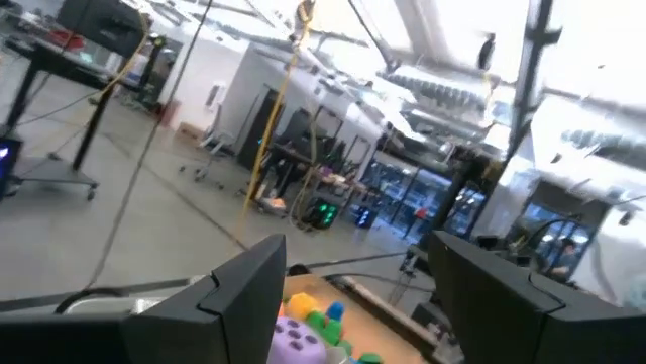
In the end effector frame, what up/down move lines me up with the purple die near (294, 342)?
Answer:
24.9 centimeters down
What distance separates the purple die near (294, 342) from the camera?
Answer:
38.4 centimeters
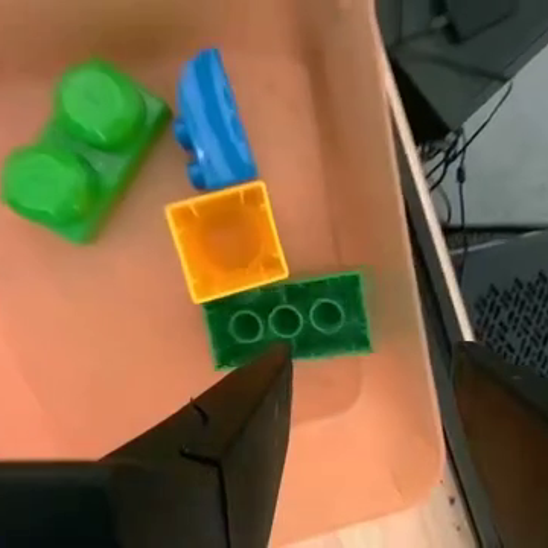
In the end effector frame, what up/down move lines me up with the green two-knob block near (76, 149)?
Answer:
3.8 centimeters up
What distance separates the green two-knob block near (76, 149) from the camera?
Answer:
16.8 centimeters
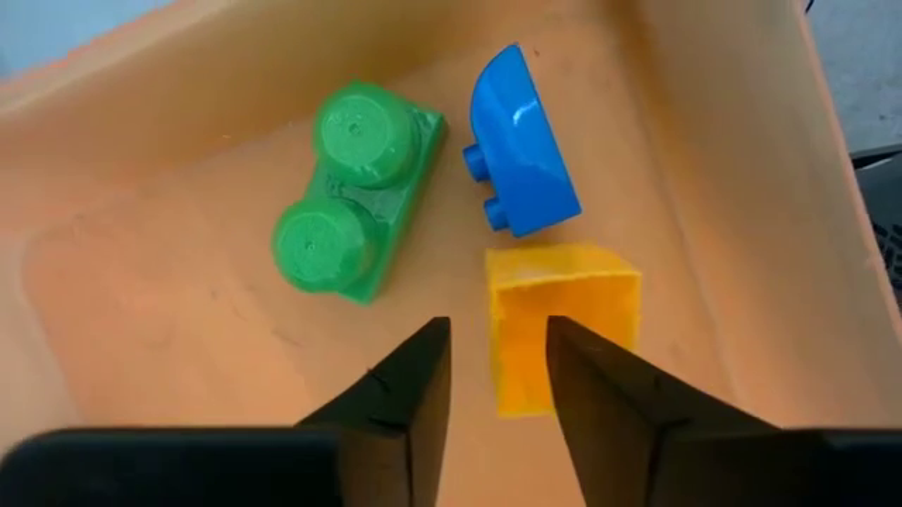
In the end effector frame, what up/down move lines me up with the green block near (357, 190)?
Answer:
2.6 centimeters up
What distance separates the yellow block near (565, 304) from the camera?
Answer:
11.3 centimeters
